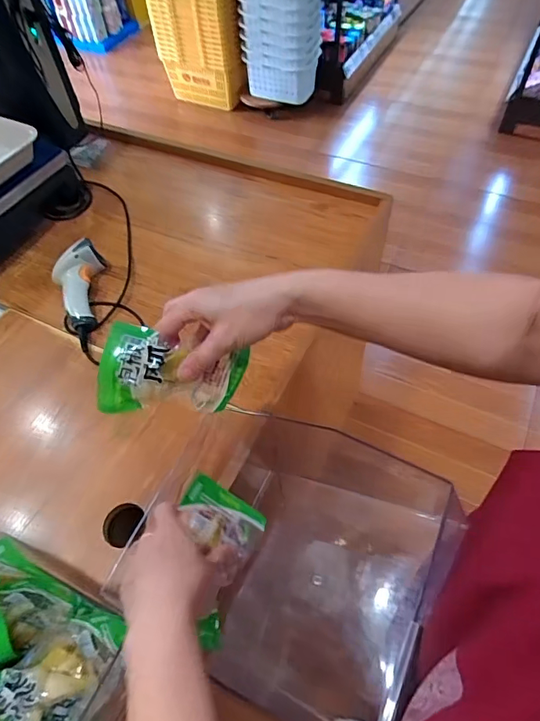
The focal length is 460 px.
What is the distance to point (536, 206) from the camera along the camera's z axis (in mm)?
2031

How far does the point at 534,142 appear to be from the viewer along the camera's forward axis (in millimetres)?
2245

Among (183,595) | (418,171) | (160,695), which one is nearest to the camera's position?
(160,695)

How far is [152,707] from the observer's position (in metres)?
0.257

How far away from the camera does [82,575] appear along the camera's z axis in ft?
1.722

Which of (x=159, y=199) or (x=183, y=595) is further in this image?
(x=159, y=199)

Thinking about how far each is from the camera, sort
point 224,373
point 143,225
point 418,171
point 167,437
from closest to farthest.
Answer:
point 224,373
point 167,437
point 143,225
point 418,171

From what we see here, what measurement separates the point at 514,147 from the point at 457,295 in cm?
239.0

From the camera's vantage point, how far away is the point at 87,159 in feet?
3.351

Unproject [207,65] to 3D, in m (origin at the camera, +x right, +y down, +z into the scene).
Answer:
(-0.337, -1.587, 2.482)

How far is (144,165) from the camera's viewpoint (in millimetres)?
992

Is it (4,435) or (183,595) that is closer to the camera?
(183,595)

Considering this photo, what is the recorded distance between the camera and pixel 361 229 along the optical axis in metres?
0.823

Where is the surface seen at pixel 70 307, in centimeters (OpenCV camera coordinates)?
(-31.4, -8.4, 72.4)

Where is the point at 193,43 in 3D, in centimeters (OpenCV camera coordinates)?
(-40.6, -167.2, 242.9)

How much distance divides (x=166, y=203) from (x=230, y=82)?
1.961 meters

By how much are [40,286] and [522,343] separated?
0.754 metres

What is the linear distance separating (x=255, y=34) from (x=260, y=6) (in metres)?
0.115

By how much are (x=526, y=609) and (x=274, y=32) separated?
8.843 ft

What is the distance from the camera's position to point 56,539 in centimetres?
55.5

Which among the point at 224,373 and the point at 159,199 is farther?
the point at 159,199

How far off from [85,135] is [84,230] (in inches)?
12.76

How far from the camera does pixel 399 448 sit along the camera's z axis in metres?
1.388
